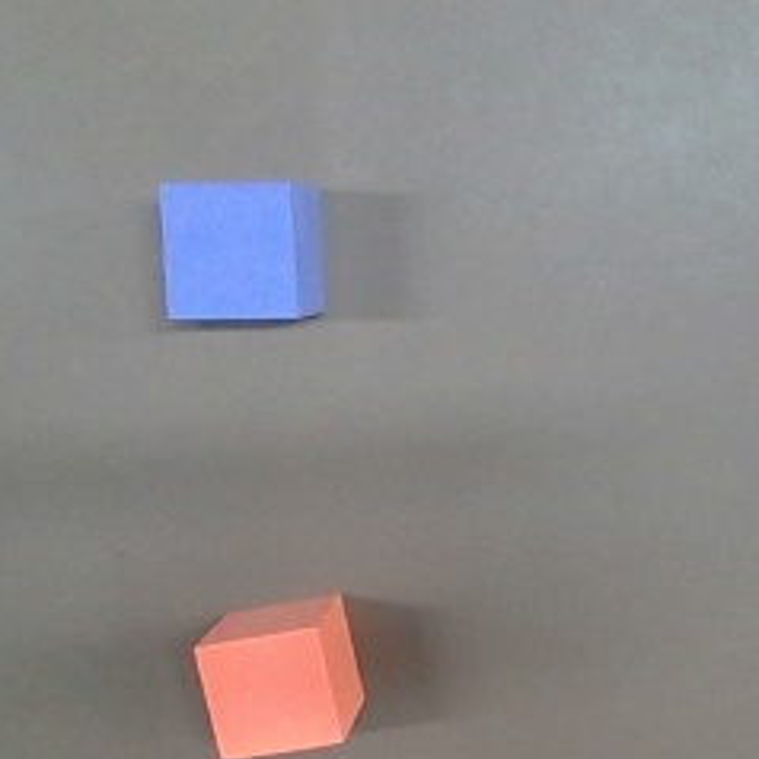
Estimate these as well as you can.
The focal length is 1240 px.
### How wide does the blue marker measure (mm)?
I can't find the blue marker in this picture.

### Can you tell how far the purple block is from the camera (mm)?
552 mm

